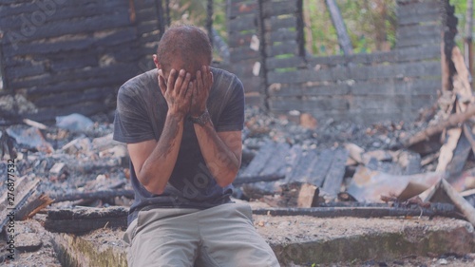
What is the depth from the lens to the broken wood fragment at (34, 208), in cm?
452.0
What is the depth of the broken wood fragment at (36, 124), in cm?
1039.1
